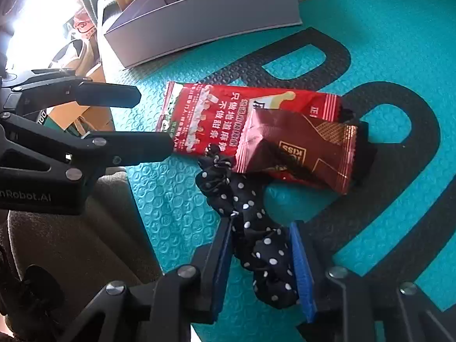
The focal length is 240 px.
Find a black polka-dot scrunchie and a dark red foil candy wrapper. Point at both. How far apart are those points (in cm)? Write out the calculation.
Black polka-dot scrunchie: at (258, 236), depth ≈ 11.7 cm
Dark red foil candy wrapper: at (297, 146), depth ≈ 13.1 cm
Offset in the image plane ≈ 5.1 cm
Depth offset = 13.1 - 11.7 = 1.4 cm
Total distance = √(offset in the image plane² + depth offset²) = √(5.1² + 1.4²) = 5.3 cm
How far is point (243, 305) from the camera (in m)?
0.116
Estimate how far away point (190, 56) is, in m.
0.240
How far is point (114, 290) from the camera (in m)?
0.064
